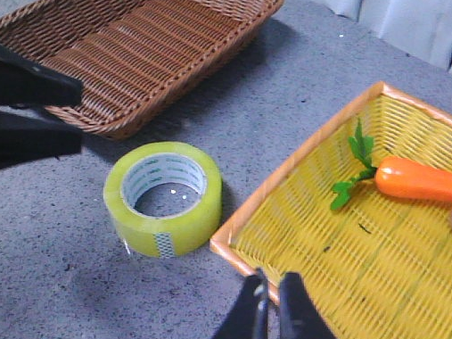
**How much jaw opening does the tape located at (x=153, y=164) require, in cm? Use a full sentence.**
The tape located at (x=153, y=164) has a width of 10.7 cm.

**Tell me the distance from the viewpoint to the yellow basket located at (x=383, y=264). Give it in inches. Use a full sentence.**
Seen from the camera, the yellow basket located at (x=383, y=264) lies at a depth of 16.8 in.

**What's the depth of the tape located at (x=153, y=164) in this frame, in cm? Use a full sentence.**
From where the picture was taken, the tape located at (x=153, y=164) is about 45.4 cm away.

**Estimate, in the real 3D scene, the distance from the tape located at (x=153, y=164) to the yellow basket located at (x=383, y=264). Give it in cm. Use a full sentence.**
Measured in 3D, the distance from the tape located at (x=153, y=164) to the yellow basket located at (x=383, y=264) is 25.3 cm.

